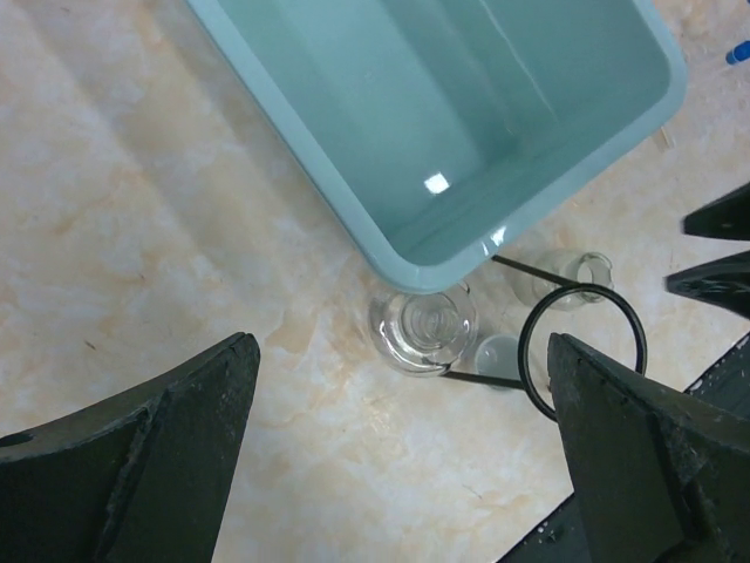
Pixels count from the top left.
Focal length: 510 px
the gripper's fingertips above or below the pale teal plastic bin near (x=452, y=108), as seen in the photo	below
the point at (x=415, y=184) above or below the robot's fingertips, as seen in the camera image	above
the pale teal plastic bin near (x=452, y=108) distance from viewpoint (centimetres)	40
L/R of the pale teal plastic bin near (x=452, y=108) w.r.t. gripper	right
